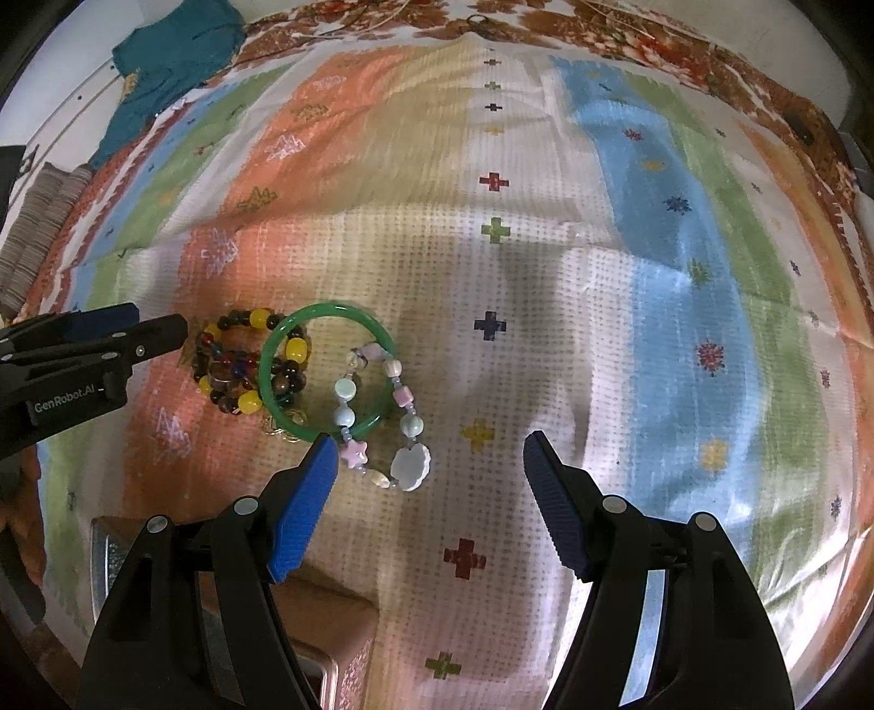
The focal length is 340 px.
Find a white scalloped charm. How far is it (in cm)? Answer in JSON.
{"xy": [411, 464], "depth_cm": 14.7}
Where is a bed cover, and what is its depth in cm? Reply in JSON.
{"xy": [590, 176], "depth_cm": 20.3}
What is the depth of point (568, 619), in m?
0.112
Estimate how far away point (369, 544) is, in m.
0.140
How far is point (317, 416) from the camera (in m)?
0.165
